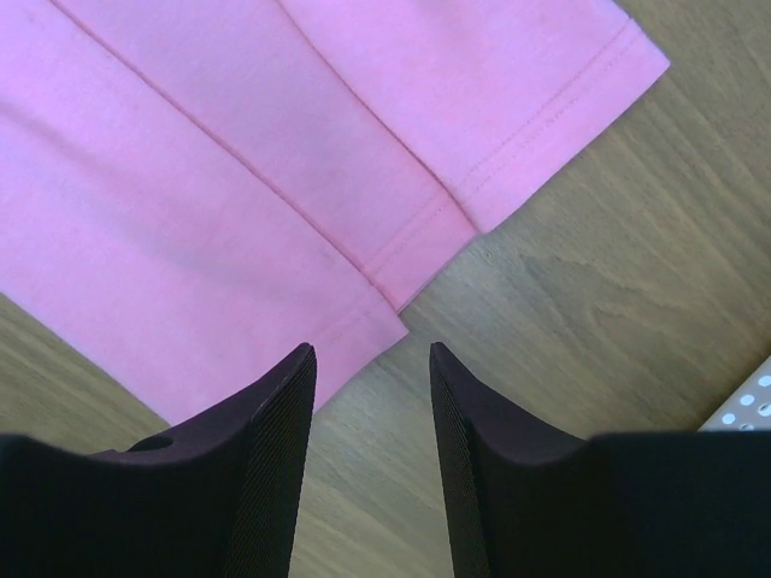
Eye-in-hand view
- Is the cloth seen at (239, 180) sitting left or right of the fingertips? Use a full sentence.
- The lateral correction needed for the cloth seen at (239, 180) is to the left.
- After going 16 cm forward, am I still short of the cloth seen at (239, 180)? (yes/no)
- No
